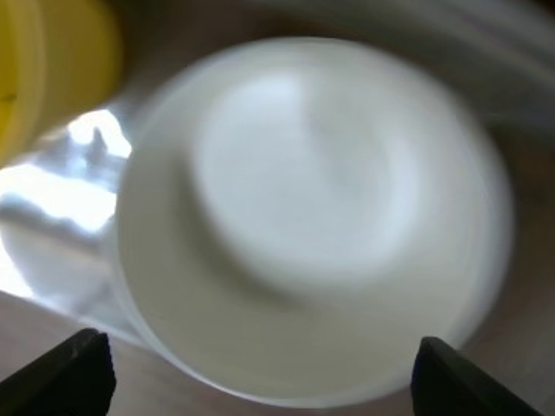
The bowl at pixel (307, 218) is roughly 0.179 meters across.
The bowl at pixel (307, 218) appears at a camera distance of 0.215 meters.
